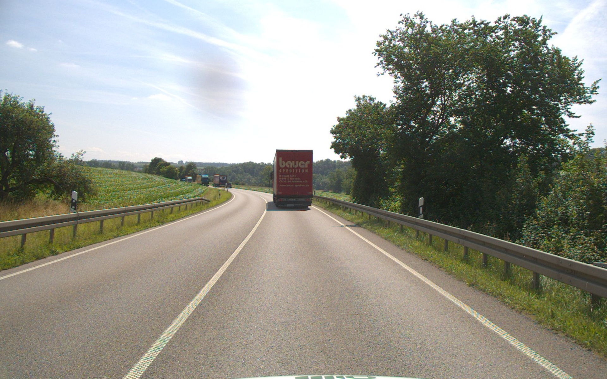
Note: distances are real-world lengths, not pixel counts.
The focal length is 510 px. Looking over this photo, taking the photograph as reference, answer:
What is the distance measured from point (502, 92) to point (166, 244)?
1555 cm

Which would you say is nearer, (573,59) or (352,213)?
(573,59)

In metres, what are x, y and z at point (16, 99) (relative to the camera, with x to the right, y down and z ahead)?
(-18.60, -5.30, 32.54)

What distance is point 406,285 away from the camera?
26.7ft

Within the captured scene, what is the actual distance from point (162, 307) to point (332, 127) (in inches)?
1304

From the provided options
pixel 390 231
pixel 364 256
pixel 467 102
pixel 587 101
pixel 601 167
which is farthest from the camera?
pixel 467 102

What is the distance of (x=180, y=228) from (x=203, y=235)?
2.86m

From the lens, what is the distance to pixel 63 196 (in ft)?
122

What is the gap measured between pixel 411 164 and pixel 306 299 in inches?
671

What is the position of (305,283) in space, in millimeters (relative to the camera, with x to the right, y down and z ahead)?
(-52, 1485, 8158)

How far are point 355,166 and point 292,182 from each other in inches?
261

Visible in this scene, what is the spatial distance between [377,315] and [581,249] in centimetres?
748

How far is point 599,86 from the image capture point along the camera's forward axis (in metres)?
20.5

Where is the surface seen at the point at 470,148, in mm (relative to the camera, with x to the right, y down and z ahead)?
(6525, -1467, 20542)

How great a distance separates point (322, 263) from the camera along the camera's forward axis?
10.2 meters

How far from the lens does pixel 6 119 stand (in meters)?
31.2

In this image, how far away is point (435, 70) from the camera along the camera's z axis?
75.5 feet

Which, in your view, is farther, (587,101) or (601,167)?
(587,101)

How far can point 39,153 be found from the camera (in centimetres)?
3153

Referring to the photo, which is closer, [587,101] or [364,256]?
[364,256]

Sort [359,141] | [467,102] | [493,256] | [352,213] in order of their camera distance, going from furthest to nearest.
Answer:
[359,141] → [352,213] → [467,102] → [493,256]

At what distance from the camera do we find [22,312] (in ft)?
20.6

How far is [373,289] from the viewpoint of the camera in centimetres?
778
